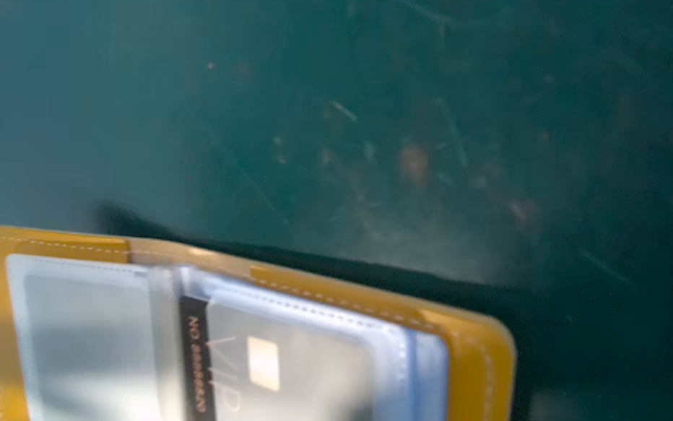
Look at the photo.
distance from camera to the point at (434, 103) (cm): 9.1
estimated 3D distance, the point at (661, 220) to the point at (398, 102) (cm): 4.5
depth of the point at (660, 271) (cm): 7.9
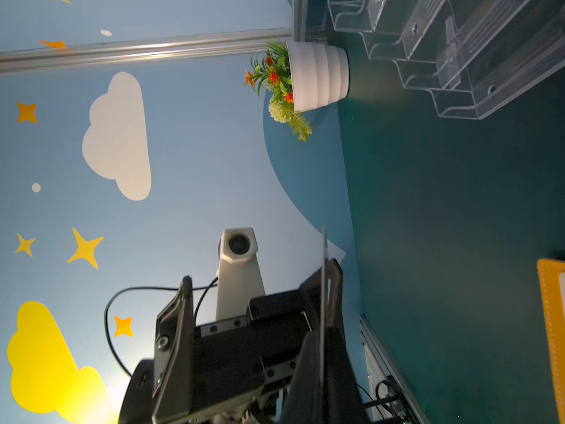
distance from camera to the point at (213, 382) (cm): 17.7
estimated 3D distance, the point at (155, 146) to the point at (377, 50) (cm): 67.6
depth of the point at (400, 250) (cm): 35.7
